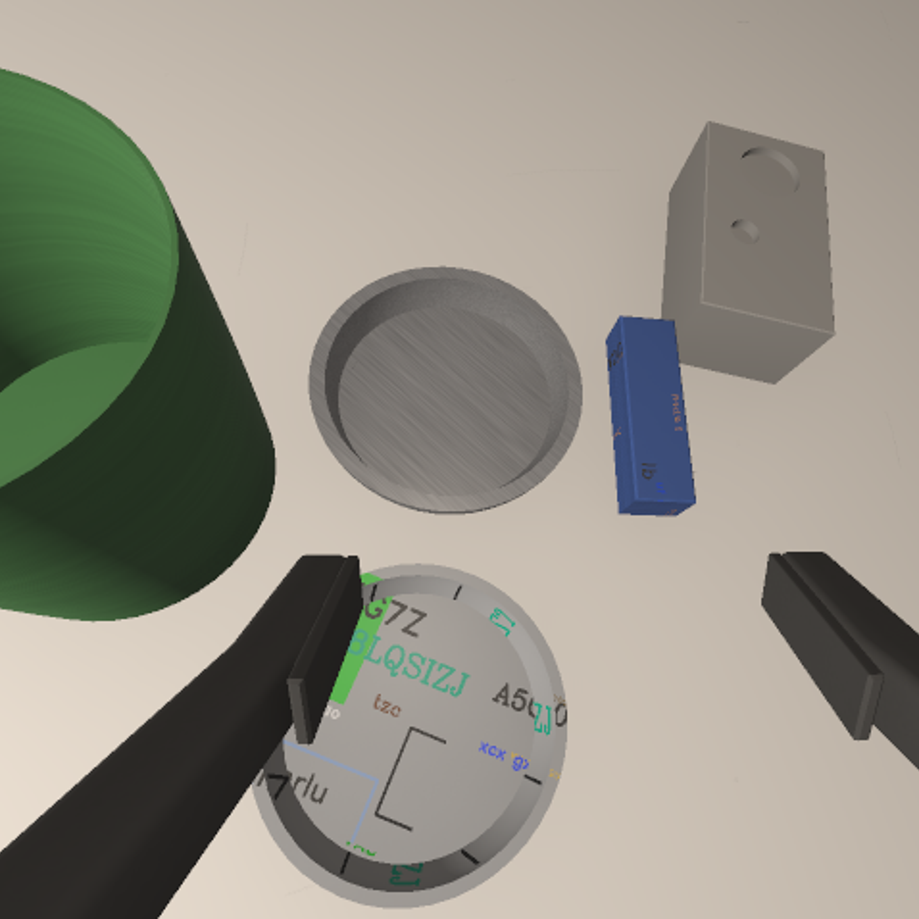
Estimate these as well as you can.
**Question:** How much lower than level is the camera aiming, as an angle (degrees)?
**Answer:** 69 degrees

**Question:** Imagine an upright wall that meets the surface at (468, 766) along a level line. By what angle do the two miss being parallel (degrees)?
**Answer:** 90 degrees

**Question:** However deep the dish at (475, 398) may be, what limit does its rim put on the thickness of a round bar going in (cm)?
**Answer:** 7.8 cm

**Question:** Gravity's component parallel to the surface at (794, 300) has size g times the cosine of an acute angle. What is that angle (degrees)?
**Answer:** 90 degrees

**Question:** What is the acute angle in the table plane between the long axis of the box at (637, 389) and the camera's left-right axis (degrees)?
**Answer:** 89 degrees

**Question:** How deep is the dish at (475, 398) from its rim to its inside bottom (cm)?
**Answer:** 1.3 cm

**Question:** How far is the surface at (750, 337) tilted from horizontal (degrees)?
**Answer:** 90 degrees

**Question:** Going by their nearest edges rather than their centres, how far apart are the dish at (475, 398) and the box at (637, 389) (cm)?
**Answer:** 1.5 cm

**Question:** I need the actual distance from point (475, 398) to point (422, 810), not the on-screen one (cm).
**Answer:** 12.5 cm

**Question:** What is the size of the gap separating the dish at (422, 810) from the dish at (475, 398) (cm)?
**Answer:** 1.5 cm

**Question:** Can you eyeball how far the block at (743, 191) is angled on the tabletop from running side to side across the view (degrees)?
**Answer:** 80 degrees

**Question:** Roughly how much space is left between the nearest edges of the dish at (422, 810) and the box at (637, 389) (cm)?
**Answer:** 4.9 cm

